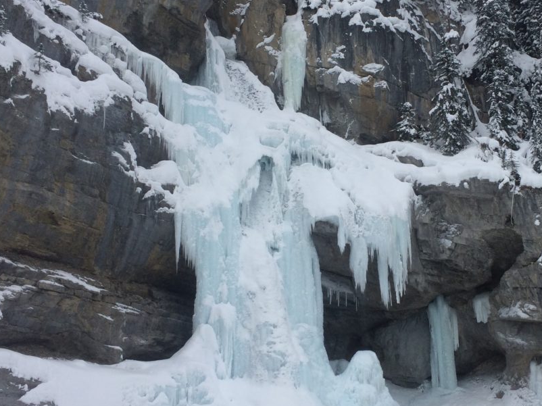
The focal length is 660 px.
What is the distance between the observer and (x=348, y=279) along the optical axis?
72.3ft

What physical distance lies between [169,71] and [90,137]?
421 cm

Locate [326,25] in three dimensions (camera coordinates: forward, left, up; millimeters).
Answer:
(25857, -2190, 7030)

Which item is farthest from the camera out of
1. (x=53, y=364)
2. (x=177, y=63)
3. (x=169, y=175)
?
(x=177, y=63)

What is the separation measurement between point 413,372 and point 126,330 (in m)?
11.0

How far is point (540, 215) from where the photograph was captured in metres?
20.5

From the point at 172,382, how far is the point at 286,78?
13412 millimetres

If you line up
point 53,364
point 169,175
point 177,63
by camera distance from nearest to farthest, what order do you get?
point 53,364
point 169,175
point 177,63

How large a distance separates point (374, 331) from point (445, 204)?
252 inches

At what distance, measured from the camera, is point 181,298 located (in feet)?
64.6

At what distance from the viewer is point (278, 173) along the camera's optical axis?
20.5m

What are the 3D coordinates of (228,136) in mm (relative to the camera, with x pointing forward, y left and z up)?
(20703, 1283, 2063)

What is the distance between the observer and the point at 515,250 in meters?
21.4

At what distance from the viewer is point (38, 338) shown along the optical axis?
1684cm

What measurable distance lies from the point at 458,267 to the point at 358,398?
6.24m

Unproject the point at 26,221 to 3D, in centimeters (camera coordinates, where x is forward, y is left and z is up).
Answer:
(1646, 578, -44)

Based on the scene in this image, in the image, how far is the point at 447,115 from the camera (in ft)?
78.1

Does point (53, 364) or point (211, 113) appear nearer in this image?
point (53, 364)

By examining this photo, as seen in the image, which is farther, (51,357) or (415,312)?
(415,312)

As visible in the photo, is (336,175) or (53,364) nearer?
(53,364)

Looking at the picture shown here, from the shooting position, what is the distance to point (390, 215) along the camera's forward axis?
68.0ft

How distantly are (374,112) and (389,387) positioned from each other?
10.3 metres

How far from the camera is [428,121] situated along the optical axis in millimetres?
25112
